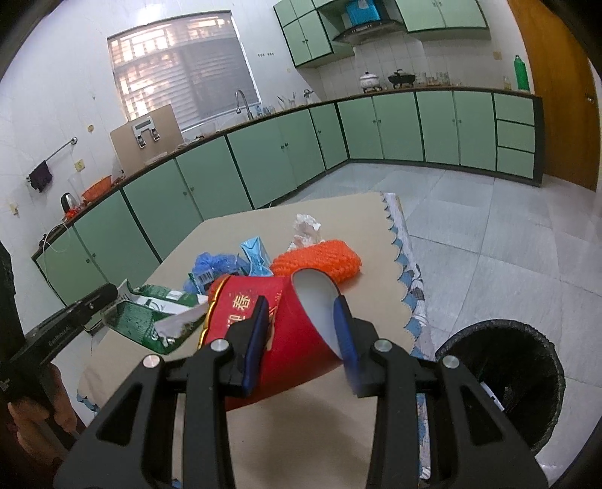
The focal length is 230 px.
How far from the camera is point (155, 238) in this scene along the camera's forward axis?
138.8 centimetres

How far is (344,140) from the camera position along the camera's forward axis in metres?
2.397

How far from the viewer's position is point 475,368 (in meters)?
0.384

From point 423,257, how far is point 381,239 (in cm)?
78.4

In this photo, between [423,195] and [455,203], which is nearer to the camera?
[455,203]

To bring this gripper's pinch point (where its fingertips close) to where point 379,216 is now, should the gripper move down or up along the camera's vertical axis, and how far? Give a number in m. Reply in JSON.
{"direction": "up", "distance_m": 0.090}

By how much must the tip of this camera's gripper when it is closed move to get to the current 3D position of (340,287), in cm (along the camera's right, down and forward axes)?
(4.9, 1.8, 16.6)

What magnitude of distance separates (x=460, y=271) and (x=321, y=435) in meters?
0.970

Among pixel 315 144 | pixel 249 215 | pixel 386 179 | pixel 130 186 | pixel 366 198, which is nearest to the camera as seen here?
pixel 366 198

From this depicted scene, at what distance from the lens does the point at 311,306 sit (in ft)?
0.327

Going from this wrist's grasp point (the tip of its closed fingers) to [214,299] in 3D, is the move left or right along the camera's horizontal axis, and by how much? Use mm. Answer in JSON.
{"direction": "left", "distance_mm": 55}

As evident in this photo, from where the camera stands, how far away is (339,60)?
2.174 meters

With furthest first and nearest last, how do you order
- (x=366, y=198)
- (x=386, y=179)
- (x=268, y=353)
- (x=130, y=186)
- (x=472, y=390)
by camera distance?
(x=386, y=179) > (x=130, y=186) > (x=366, y=198) > (x=268, y=353) > (x=472, y=390)

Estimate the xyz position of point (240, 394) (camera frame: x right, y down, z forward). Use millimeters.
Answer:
(-20, 49, 62)

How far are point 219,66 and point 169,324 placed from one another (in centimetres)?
256.7

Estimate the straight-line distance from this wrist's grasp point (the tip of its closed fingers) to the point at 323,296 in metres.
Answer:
0.025

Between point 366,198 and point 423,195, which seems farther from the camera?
point 423,195

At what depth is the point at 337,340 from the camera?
9.2 centimetres

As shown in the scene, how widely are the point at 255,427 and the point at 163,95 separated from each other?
2373 millimetres

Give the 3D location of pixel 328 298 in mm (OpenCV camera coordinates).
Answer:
(13, 25, 109)

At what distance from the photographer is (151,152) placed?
53.62 inches

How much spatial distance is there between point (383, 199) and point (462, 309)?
0.595m

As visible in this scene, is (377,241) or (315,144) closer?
(377,241)

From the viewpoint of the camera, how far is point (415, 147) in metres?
1.848

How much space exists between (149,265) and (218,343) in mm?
1700

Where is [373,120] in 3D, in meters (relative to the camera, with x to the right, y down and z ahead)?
(0.712, -1.261, 1.986)

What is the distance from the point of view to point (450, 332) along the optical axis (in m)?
0.638
